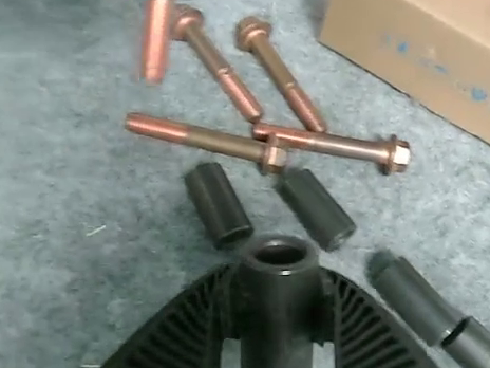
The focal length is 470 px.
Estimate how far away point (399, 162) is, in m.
0.225
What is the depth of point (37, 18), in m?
0.246
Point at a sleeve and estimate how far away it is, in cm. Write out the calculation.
Location: (275, 298)
Edge pixels: (226, 315), (332, 315)
Size in pixels = 332 − 226 = 106 px
True size ≈ 2.4 cm
Distance from the camera = focal length × true size ÷ size in pixels = 470 × 2.4 ÷ 106 = 10.6 cm
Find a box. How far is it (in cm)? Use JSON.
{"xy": [462, 49], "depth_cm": 22.6}
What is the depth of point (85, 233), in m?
0.191
